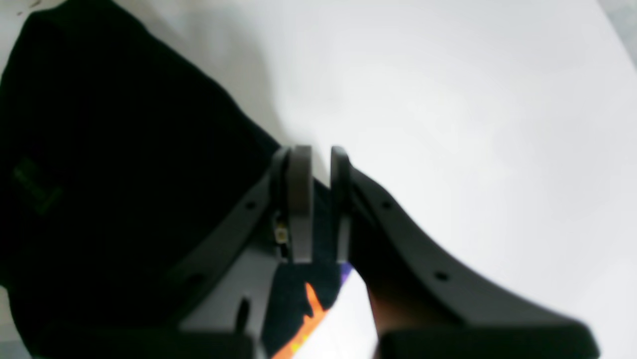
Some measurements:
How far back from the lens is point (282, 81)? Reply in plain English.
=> I'd estimate 22.0 centimeters.
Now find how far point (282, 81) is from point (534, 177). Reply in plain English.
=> Estimated: 24.8 centimeters.
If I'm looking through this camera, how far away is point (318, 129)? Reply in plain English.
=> Point (318, 129) sits about 22.1 centimeters away.
